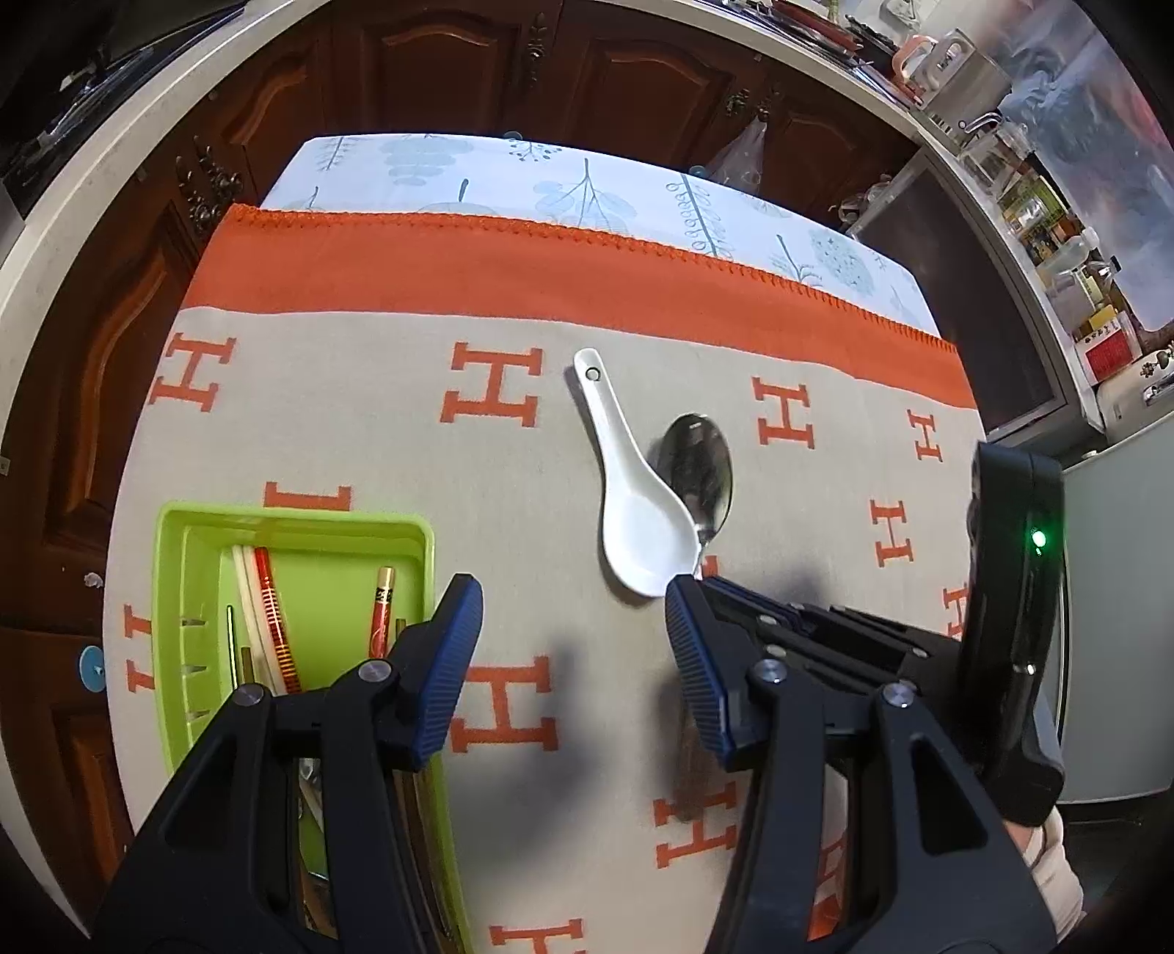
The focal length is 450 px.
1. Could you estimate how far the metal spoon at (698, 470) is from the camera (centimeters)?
21.0 centimeters
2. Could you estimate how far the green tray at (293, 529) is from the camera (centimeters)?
14.5 centimeters
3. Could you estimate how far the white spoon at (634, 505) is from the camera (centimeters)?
20.9 centimeters
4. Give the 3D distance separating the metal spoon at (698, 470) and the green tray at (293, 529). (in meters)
0.178 meters
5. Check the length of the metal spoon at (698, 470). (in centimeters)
5.2 centimeters
